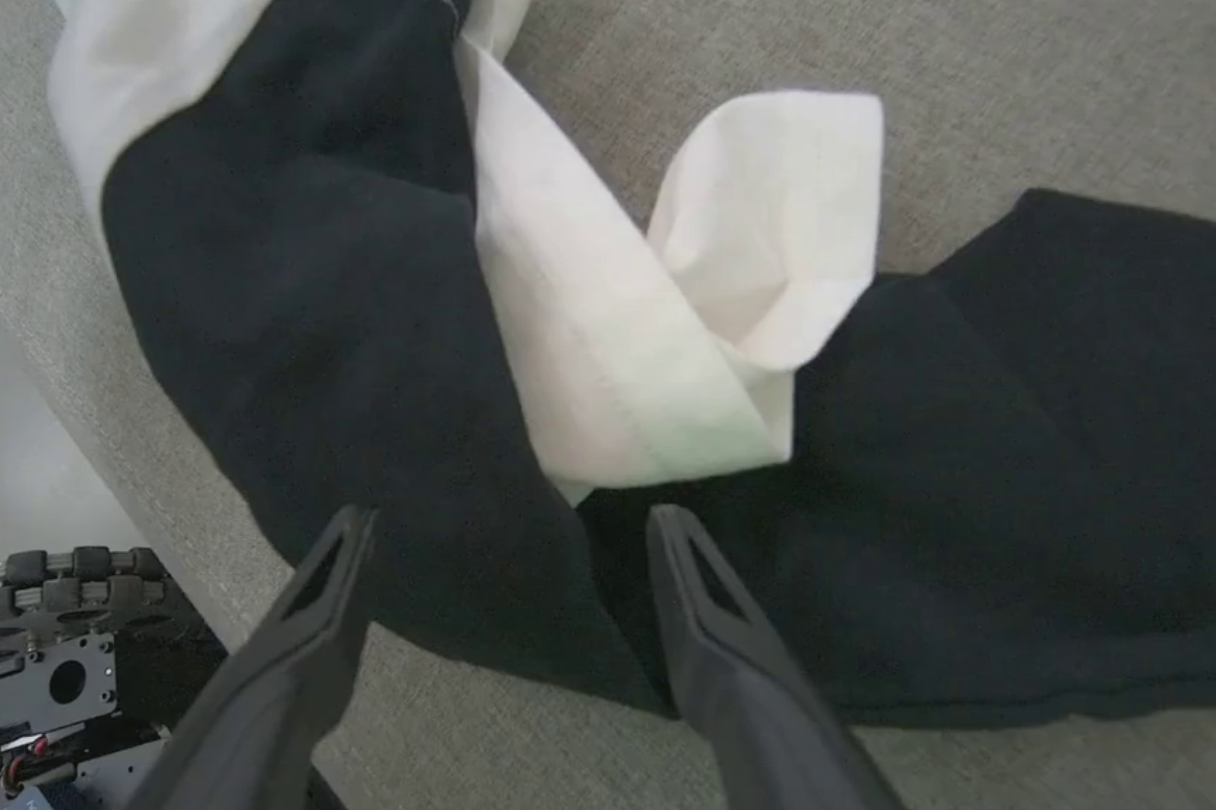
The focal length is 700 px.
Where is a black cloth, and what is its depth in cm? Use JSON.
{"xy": [1085, 521], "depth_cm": 13.3}
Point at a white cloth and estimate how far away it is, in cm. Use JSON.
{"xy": [666, 321], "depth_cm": 12.0}
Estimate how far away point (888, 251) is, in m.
0.157
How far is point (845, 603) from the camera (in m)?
0.142
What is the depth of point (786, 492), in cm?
15.0
